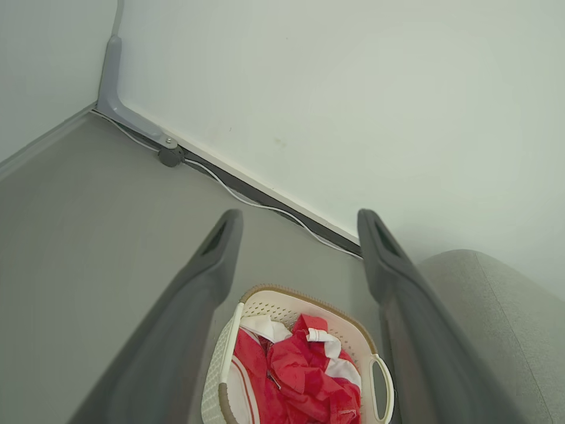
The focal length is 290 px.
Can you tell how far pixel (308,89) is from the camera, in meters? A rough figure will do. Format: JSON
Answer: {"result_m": 0.58}
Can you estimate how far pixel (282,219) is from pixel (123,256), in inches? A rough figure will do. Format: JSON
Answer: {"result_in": 16}
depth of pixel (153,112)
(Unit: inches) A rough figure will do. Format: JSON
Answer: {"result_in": 26}
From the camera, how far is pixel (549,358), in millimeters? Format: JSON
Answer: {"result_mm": 435}
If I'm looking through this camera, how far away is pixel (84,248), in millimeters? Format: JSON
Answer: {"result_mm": 480}
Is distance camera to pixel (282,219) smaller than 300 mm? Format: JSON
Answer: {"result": false}
